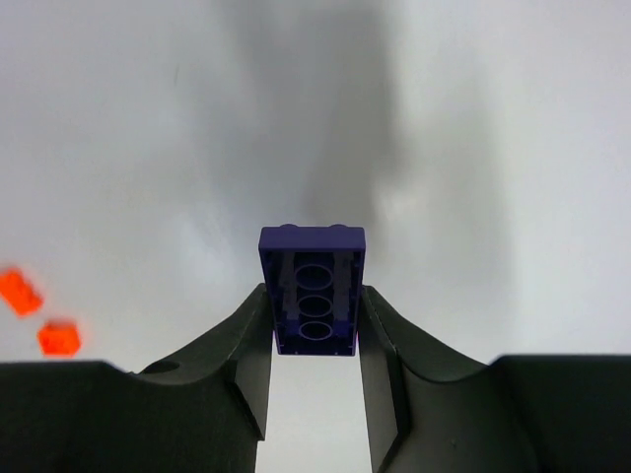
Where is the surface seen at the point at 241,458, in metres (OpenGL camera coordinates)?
(-0.018, -0.048, -0.085)

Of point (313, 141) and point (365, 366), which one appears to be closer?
point (365, 366)

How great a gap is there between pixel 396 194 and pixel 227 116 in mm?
81

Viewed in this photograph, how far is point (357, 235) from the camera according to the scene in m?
0.116

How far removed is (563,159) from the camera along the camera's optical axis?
168mm

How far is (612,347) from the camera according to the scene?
0.211 metres

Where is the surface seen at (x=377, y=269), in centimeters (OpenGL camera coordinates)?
(2.7, -1.4, -19.2)

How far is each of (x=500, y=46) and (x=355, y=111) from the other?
0.201 feet

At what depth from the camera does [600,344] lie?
0.210 meters

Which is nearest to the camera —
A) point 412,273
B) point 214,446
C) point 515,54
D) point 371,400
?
point 214,446

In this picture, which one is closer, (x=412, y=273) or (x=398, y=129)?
(x=398, y=129)

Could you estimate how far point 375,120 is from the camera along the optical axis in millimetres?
163

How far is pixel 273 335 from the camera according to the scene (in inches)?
5.92

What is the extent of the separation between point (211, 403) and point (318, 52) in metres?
0.136

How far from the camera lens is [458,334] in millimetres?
209

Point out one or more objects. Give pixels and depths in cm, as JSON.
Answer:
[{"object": "dark blue lego", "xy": [313, 267], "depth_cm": 12.3}]

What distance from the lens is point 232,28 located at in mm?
149

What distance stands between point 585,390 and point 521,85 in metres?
0.157
